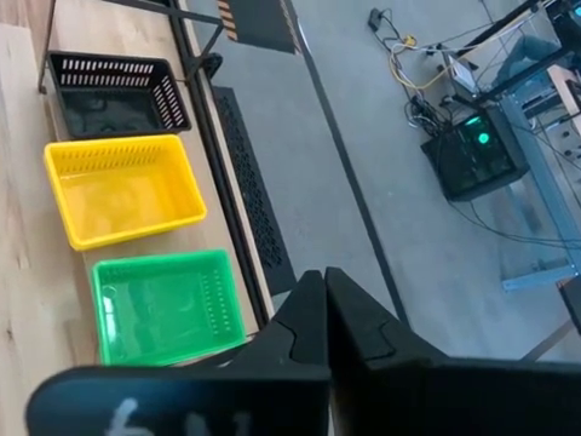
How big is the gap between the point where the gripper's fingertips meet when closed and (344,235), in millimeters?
1960

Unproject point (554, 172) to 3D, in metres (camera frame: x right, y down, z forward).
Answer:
(1.793, -0.307, 2.670)

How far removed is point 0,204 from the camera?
45.2 centimetres

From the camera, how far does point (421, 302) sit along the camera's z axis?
88.25 inches

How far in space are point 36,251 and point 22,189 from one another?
0.082 m

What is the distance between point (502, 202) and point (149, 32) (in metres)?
3.307

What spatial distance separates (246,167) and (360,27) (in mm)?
2420

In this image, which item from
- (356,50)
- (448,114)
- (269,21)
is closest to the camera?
(269,21)

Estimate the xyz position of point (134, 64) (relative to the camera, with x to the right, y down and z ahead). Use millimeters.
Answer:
(-212, -208, 524)

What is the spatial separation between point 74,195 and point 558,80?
283.1 centimetres

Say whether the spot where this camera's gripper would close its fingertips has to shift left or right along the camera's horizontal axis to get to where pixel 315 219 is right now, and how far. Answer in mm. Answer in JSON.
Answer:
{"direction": "right", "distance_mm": 116}

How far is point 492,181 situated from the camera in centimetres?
261.3

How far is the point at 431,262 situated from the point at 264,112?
136.6 centimetres

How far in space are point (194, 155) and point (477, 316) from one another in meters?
2.445

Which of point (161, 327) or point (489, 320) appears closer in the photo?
point (161, 327)

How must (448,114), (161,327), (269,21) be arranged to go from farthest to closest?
(448,114) → (269,21) → (161,327)

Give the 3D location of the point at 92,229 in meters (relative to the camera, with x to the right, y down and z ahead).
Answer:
(-0.234, 0.014, 0.452)

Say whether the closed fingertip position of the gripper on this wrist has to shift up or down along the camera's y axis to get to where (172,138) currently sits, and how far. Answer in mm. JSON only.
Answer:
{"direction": "up", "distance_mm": 119}

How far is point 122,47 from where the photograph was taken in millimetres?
628

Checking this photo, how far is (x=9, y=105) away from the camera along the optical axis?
494mm

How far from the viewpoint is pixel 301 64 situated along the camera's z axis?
2.374m

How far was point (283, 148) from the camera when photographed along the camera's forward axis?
2020 millimetres

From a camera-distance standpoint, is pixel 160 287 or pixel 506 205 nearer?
pixel 160 287

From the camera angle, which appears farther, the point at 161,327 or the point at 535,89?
the point at 535,89

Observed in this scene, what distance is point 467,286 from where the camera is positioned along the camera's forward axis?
2.574 meters

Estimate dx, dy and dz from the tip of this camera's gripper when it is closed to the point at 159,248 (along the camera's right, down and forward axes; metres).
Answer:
(-0.184, 0.022, 0.408)

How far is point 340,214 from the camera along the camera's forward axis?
209.4 centimetres
